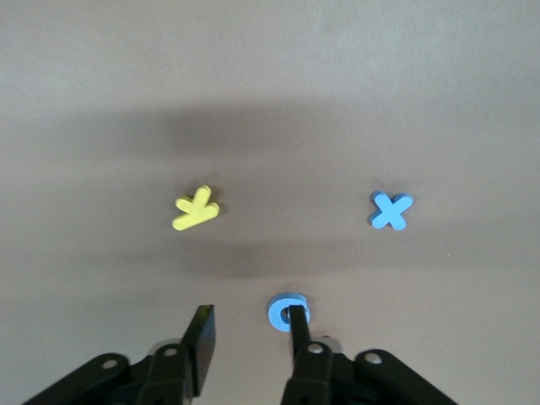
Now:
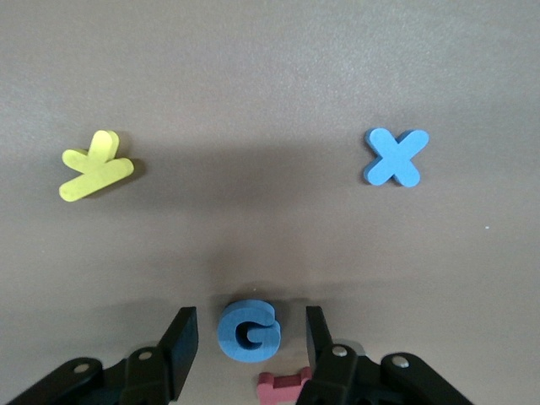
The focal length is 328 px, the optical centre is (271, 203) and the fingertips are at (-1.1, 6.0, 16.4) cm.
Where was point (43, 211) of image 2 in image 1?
[160, 234]
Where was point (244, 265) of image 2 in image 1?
[287, 270]
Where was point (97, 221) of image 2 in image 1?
[194, 242]
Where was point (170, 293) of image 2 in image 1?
[239, 286]
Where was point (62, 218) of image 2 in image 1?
[173, 240]
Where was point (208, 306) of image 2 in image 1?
[264, 295]
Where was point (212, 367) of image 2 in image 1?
[263, 335]
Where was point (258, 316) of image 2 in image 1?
[295, 303]
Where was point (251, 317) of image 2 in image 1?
[290, 304]
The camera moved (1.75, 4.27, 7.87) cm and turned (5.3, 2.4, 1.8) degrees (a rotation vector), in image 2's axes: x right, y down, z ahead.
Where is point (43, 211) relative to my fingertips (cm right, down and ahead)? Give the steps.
Same point in image 1: (160, 234)
Lens distortion: small
Corrected for the turn = (160, 234) rotated by (-5.3, -2.4, -1.8) degrees = (144, 270)
Shift in x = 144 - 43 = 101 px
Pixels from centre = 144 - 271 = -127 px
Depth = (focal length · move right - pixels from centre · move ahead) / shift = (328 · 1.75 - (-127) · 7.87) / 101 = (574 - (-999.49)) / 101 = 1573.49 / 101 = 15.6 cm
Right of the camera = (x - centre x) · depth / focal length = (43 - 271) · 15.6 / 328 = -10.8 cm
Down from the camera = (y - centre y) · depth / focal length = (211 - 203) · 15.6 / 328 = 0.4 cm
From the fingertips = (right, down, depth) - fingertips = (-10.8, 0.4, 15.6) - (-1.1, 6.0, 16.4) = (-9.7, -5.6, -0.8) cm
Between the fingers? no
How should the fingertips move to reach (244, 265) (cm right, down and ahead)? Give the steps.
Same point in image 1: (287, 270)
Lens distortion: small
Corrected for the turn = (287, 270) rotated by (-5.3, -2.4, -1.8) degrees = (276, 302)
Shift in y = 302 - 265 = 37 px
Pixels from centre = 302 - 203 = 99 px
Depth = (focal length · move down - pixels from centre · move ahead) / shift = (328 · 4.27 - 99 · 7.87) / 37 = (1400.56 - 779.13) / 37 = 621.43 / 37 = 16.8 cm
Right of the camera = (x - centre x) · depth / focal length = (244 - 271) · 16.8 / 328 = -1.4 cm
Down from the camera = (y - centre y) · depth / focal length = (265 - 203) · 16.8 / 328 = 3.2 cm
From the fingertips = (right, down, depth) - fingertips = (-1.4, 3.2, 16.8) - (-1.1, 6.0, 16.4) = (-0.3, -2.8, 0.4) cm
Between the fingers? no
